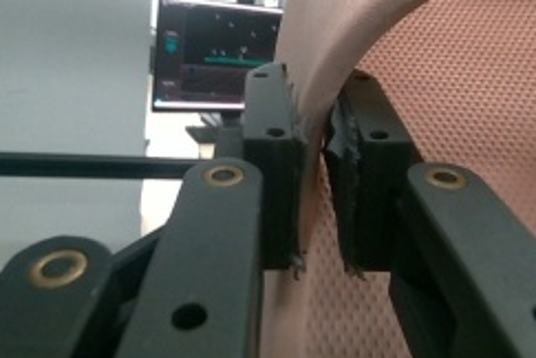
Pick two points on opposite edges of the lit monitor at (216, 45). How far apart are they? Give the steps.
Physical size ≈ 33.9 cm
Edges: (210, 109), (220, 3)
Apparent size = sqrt((220 - 210)^2 + (109 - 3)^2) = 106 px
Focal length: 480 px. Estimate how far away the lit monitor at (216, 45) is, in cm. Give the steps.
Distance from the camera = focal length * physical size / apparent size = 480 * 33.9 / 106 = 153.5 cm
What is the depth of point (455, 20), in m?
0.19
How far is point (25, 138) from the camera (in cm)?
140.4
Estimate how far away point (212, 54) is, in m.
1.53
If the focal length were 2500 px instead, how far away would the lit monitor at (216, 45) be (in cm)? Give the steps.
Distance from the camera = focal length * physical size / apparent size = 2500 * 33.9 / 106 = 799.5 cm
